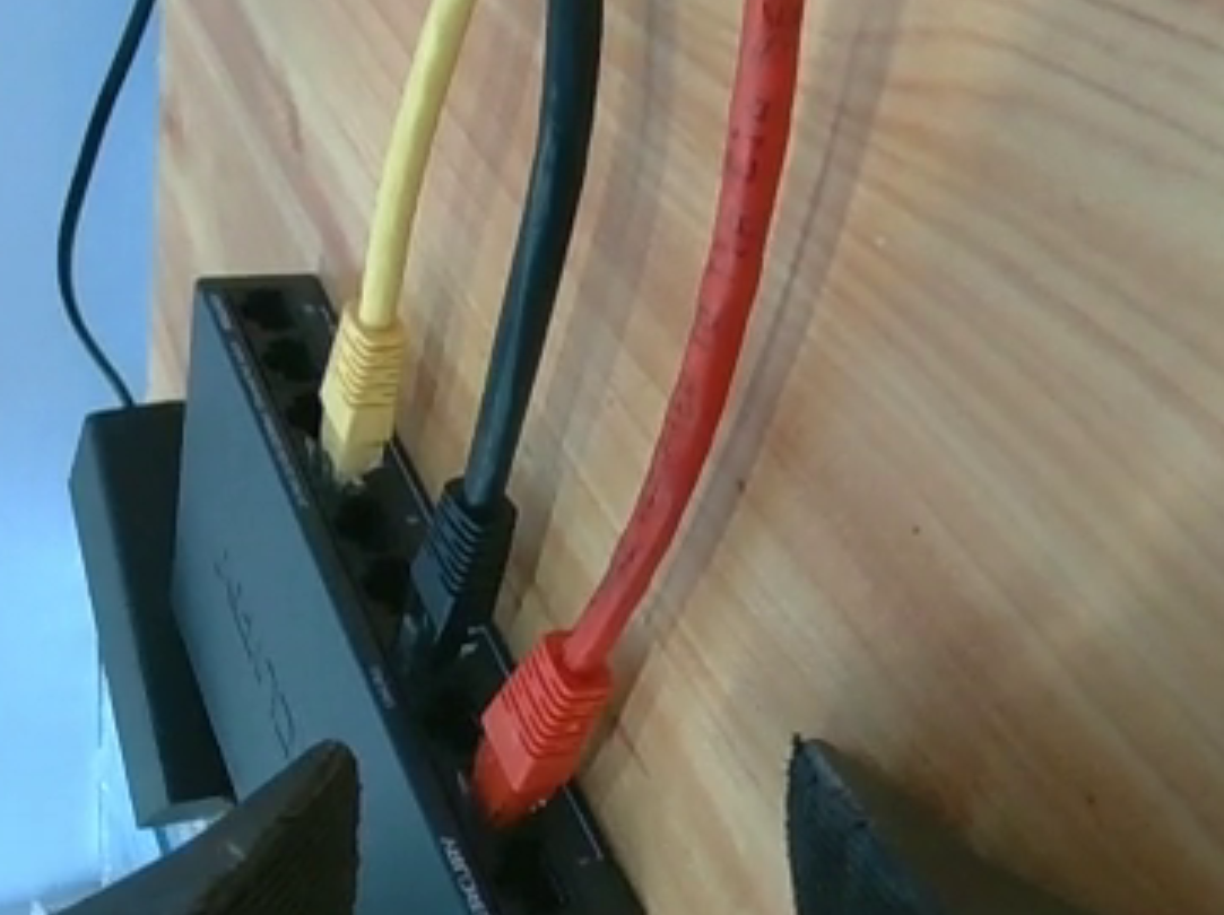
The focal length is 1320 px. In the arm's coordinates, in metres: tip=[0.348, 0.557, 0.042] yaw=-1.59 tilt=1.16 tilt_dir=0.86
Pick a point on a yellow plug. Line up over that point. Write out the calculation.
Yellow plug: pixel (364, 381)
Where the gripper would land: (748, 720)
Gap right in the picture ≈ -0.084 m
Gap up in the picture ≈ 0.035 m
Picture right, in the arm's axes = (cos(yaw), sin(yaw)) = (cos(-1.59), sin(-1.59)) = (-0.019, -1.000)
Picture up, in the arm's axes = (-sin(yaw), cos(yaw)) = (1.000, -0.019)
Move = gap right × picture right + gap up × picture up = -0.084 × (-0.019, -1.000) + 0.035 × (1.000, -0.019) = (0.037, 0.083) m
Target = tip + move = (0.348, 0.557) + (0.037, 0.083) = (0.385, 0.640) m
Length of the move = √(0.037² + 0.083²) = 0.091 m
Lined up before moving (within 0.02 m)? 0.091 ≥ 0.02, so no
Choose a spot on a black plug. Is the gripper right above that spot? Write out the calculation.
Black plug: pixel (459, 564)
Where the gripper would land: (748, 720)
Gap right in the picture ≈ -0.050 m
Gap up in the picture ≈ 0.011 m
Picture right, in the arm's axes = (cos(yaw), sin(yaw)) = (cos(-1.59), sin(-1.59)) = (-0.019, -1.000)
Picture up, in the arm's axes = (-sin(yaw), cos(yaw)) = (1.000, -0.019)
Move = gap right × picture right + gap up × picture up = -0.050 × (-0.019, -1.000) + 0.011 × (1.000, -0.019) = (0.012, 0.050) m
Target = tip + move = (0.348, 0.557) + (0.012, 0.050) = (0.360, 0.607) m
Length of the move = √(0.012² + 0.050²) = 0.051 m
Lined up (within 0.02 m)? 0.051 ≥ 0.02, so no
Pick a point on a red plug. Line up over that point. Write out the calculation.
Red plug: pixel (537, 726)
Where the gripper would land: (748, 720)
Gap right in the picture ≈ -0.027 m
Gap up in the picture ≈ -0.008 m
Picture right, in the arm's axes = (cos(yaw), sin(yaw)) = (cos(-1.59), sin(-1.59)) = (-0.019, -1.000)
Picture up, in the arm's axes = (-sin(yaw), cos(yaw)) = (1.000, -0.019)
Move = gap right × picture right + gap up × picture up = -0.027 × (-0.019, -1.000) + (-0.008) × (1.000, -0.019) = (-0.007, 0.027) m
Target = tip + move = (0.348, 0.557) + (-0.007, 0.027) = (0.341, 0.584) m
Length of the move = √((-0.007)² + 0.027²) = 0.028 m
Lined up before moving (within 0.02 m)? 0.028 ≥ 0.02, so no
